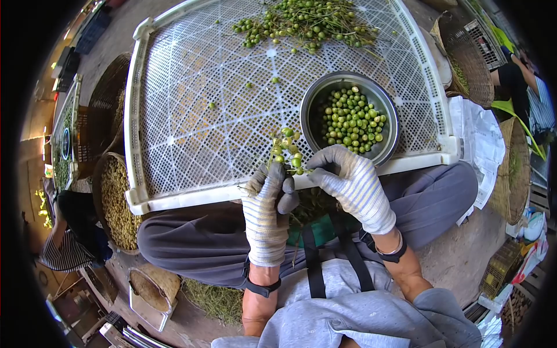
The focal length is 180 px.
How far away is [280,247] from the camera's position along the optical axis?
0.827 ft

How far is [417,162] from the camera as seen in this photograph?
298 millimetres

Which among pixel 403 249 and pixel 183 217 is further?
pixel 183 217

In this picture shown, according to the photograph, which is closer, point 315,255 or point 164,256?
point 164,256

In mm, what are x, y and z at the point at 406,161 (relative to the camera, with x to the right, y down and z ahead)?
(232, -39, 299)

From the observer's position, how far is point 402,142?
0.328 meters

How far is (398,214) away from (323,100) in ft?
0.975

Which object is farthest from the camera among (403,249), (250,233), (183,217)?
(183,217)

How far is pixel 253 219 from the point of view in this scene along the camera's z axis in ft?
0.764

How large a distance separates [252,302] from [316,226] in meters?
0.305

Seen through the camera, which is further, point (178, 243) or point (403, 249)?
point (178, 243)

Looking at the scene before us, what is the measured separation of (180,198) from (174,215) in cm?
5.4

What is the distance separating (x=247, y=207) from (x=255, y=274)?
11.9 cm

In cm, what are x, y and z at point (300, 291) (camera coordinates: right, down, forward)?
(2.3, 22.6, 31.6)

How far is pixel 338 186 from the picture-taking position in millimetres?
223

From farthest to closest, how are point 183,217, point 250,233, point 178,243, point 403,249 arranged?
point 183,217 → point 178,243 → point 403,249 → point 250,233

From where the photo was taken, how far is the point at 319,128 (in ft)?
1.060

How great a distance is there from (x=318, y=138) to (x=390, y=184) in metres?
0.305

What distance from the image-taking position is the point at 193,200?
31.3 centimetres

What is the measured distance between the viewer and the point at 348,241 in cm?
39.9

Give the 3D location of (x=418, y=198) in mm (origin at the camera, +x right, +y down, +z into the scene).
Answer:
(287, 38, 319)

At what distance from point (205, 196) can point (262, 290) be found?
201 mm

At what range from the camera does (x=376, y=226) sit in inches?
8.51
